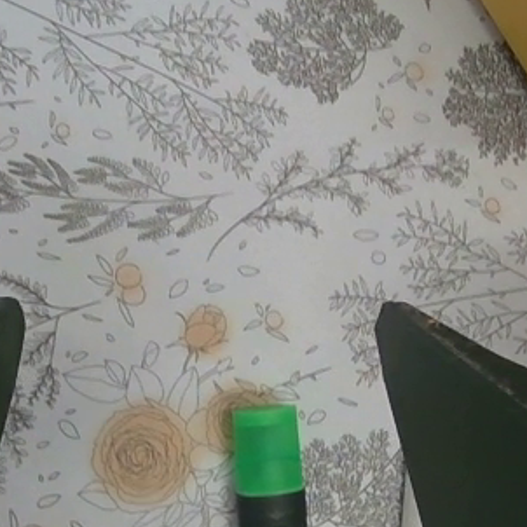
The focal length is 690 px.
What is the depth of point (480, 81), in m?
0.326
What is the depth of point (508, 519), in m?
0.088
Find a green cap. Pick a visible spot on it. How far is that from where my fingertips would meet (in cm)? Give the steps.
Where the fingertips would meet: at (198, 317), depth ≈ 14.9 cm
Green cap: at (267, 452), depth ≈ 26.4 cm
Ahead = object depth - fingertip depth = 26.4 - 14.9 = 11.5 cm
Right of the fingertips ≈ 2.6 cm
Down from the fingertips ≈ 6.6 cm
Straight-line distance = sqrt(ahead^2 + right^2 + down^2) = sqrt(11.5^2 + 2.6^2 + 6.6^2) = 13.5 cm
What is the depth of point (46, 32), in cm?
29.6
